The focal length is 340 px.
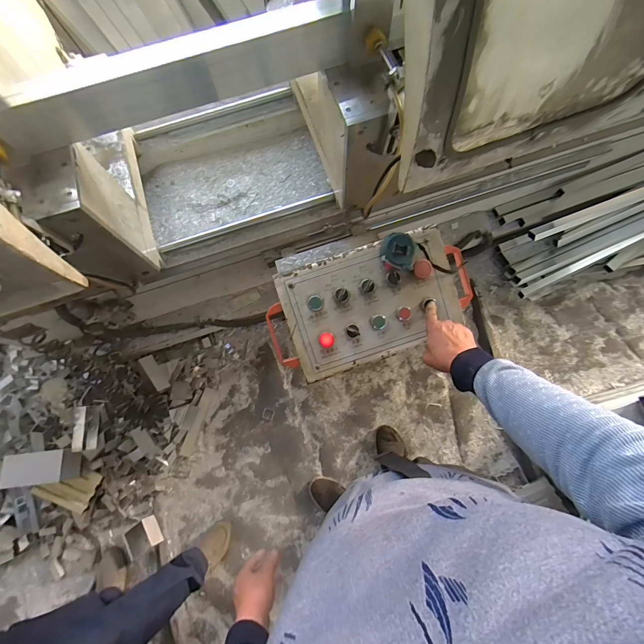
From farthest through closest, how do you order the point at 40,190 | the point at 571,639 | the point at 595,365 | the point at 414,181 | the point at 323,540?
the point at 595,365 → the point at 40,190 → the point at 414,181 → the point at 323,540 → the point at 571,639

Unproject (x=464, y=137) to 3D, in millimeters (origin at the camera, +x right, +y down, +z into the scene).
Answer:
(227, -294, 545)

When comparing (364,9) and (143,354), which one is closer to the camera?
(364,9)

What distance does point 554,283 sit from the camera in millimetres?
1443

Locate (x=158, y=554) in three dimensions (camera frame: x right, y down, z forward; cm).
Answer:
(-57.4, 81.8, 120.0)

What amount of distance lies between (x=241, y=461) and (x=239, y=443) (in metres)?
0.07

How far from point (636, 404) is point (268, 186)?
4.190 feet

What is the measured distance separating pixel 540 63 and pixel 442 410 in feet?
3.71

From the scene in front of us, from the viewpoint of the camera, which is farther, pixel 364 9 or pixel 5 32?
pixel 5 32

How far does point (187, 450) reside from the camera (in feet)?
4.25

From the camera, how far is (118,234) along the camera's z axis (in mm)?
772

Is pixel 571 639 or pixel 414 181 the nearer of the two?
pixel 571 639

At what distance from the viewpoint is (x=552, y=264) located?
1.38 m

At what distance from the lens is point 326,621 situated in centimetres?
25.6

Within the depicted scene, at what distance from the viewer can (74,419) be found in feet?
3.80

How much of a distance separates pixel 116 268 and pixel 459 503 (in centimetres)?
90.2

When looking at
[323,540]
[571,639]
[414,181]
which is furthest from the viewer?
[414,181]

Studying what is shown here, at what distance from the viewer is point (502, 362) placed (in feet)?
1.65

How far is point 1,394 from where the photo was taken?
1.13 m

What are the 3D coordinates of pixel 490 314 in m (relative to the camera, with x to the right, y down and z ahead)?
(0.701, -0.030, 1.423)

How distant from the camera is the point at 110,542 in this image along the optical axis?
121.8cm

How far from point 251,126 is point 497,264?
109.1 centimetres

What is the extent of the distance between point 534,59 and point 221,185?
0.95 m
